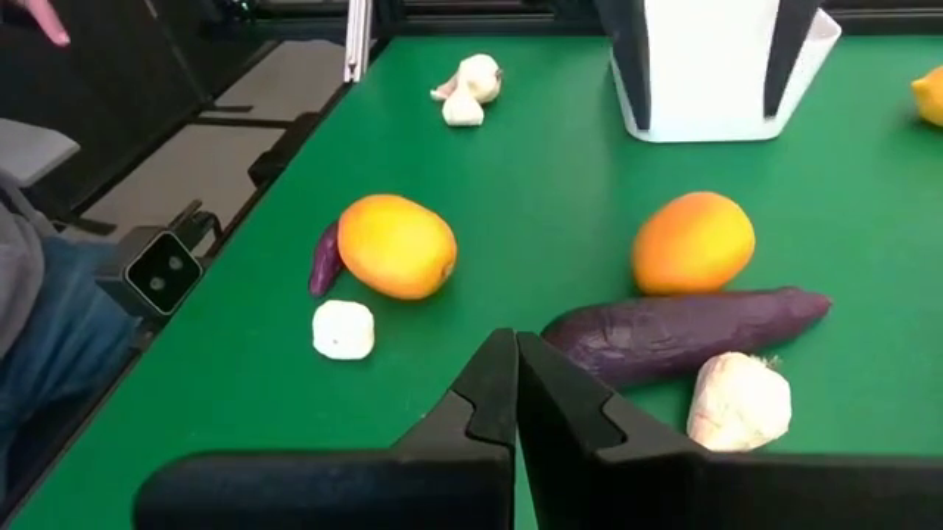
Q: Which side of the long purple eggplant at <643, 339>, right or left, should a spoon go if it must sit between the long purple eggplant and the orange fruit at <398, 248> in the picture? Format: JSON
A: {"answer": "left"}
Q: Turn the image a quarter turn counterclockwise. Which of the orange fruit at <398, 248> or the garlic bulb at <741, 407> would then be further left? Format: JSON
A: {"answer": "the orange fruit"}
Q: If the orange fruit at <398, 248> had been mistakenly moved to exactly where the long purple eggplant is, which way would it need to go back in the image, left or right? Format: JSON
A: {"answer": "left"}
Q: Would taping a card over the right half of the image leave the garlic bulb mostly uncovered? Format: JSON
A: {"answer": "no"}
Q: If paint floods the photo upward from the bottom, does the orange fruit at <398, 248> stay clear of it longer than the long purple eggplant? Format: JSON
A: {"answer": "yes"}
